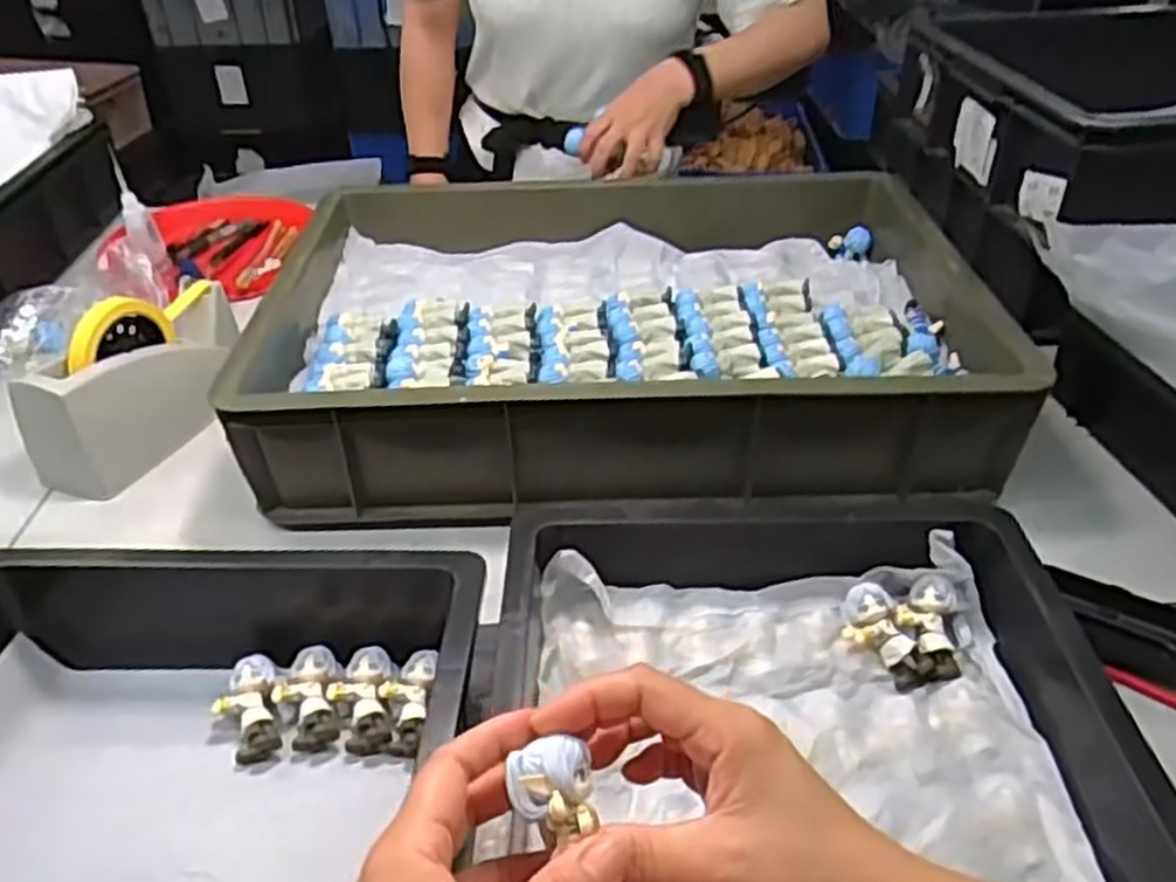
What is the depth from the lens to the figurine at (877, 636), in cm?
54.1
